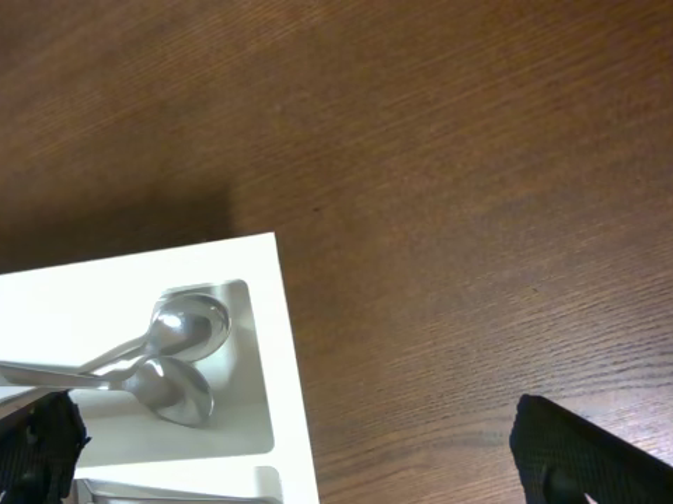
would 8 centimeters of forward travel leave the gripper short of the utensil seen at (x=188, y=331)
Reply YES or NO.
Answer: YES
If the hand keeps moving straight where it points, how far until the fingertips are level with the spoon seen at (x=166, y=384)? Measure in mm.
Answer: 145 millimeters
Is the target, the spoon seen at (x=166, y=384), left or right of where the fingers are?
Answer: Left
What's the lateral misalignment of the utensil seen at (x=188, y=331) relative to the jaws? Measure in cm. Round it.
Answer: Left: 6 centimeters
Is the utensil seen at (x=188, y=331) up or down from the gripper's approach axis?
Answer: Down
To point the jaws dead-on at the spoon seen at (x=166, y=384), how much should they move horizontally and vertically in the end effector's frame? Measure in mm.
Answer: Left: 77 millimeters, down: 118 millimeters
